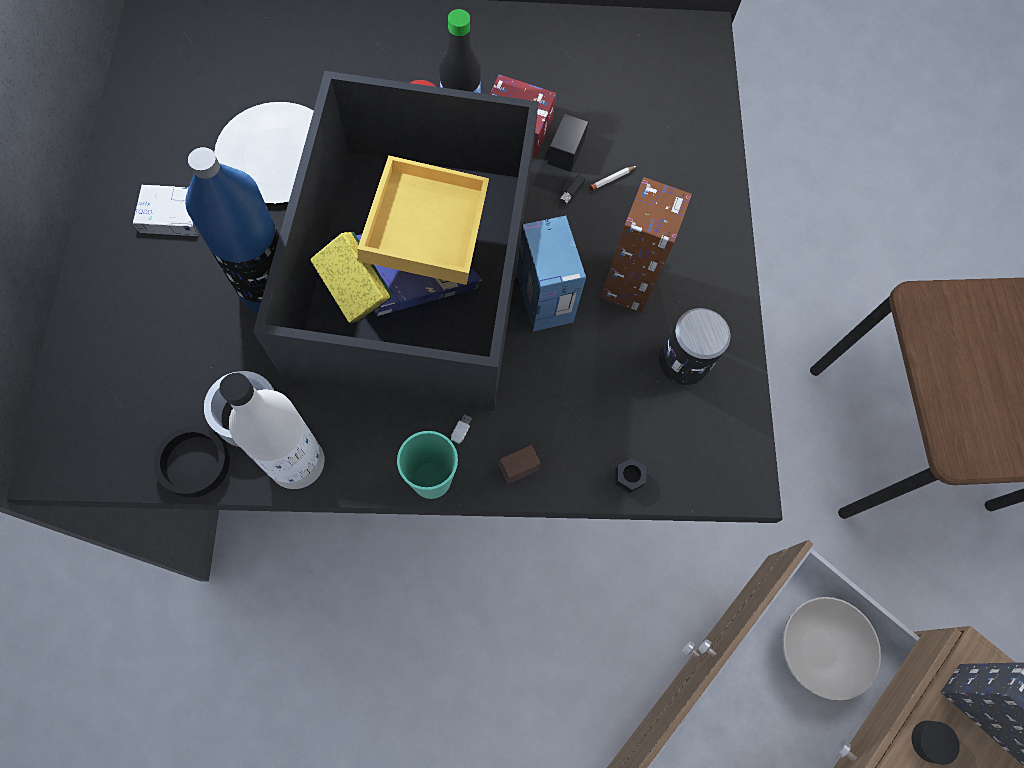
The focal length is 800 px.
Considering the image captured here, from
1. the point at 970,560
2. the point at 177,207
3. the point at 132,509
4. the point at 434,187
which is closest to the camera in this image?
the point at 434,187

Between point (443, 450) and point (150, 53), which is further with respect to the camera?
point (150, 53)

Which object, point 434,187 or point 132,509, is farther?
point 132,509

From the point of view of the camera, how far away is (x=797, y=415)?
6.785 ft

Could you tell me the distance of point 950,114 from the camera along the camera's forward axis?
242.8 centimetres

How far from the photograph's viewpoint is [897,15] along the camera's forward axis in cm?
255.5

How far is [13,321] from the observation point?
105.4 cm

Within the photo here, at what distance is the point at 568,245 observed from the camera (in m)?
1.06

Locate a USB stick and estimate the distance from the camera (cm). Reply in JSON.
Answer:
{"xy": [461, 429], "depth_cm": 110.4}

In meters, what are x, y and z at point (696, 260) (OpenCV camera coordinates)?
(0.283, -0.190, 1.223)

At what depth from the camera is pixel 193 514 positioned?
1744 mm

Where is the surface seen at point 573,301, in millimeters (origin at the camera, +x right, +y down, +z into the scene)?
(85, -114, 1105)

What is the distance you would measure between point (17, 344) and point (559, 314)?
733 mm

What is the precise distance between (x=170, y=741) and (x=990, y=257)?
8.029 feet

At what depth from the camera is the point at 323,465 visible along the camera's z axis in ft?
3.56

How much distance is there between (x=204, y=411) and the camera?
1.05 metres

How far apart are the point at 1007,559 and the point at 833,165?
117.3cm

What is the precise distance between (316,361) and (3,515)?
1323 mm
